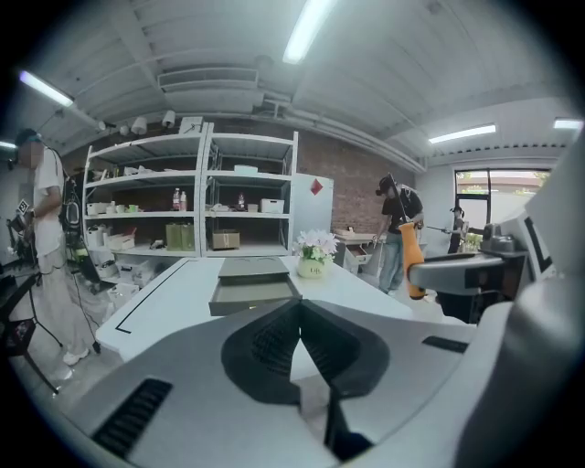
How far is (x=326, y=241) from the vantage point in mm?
488

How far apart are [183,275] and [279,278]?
0.386 meters

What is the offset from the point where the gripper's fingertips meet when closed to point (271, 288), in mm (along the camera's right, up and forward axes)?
(-80, -124, 317)

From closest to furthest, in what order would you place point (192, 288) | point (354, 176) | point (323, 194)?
1. point (192, 288)
2. point (323, 194)
3. point (354, 176)

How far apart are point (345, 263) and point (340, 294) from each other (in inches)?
67.41

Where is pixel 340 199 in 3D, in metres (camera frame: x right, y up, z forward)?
(0.857, 0.631, 2.435)

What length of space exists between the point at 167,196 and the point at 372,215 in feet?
12.229

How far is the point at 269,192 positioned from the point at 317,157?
3.478ft

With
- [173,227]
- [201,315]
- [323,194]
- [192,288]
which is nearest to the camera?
[201,315]

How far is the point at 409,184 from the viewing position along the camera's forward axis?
3.017 m

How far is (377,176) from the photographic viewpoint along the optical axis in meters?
2.625

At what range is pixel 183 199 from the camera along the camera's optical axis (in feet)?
3.987

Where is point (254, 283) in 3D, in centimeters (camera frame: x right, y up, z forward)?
(-13.4, -17.0, 44.2)

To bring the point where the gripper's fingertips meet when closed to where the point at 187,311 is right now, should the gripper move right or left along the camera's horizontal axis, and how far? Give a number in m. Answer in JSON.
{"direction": "left", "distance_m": 0.279}

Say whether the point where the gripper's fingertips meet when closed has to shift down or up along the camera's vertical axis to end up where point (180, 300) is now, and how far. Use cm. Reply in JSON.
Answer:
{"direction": "down", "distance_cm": 13.7}

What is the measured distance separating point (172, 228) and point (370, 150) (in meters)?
3.505

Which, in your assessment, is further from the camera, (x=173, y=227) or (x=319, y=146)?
(x=319, y=146)

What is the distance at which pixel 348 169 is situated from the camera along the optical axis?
94.23 inches

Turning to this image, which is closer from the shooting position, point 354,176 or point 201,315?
point 201,315

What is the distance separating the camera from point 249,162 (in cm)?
185.7

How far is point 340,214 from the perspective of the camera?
2481 millimetres

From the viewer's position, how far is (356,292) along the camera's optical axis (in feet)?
1.409

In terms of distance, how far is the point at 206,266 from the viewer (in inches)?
22.16

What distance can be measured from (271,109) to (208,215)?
185.4 cm

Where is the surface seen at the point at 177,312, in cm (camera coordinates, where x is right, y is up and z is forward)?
(-29.4, -19.9, 26.0)

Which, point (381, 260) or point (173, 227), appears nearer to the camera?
point (173, 227)

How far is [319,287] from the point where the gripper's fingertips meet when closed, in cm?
38.5
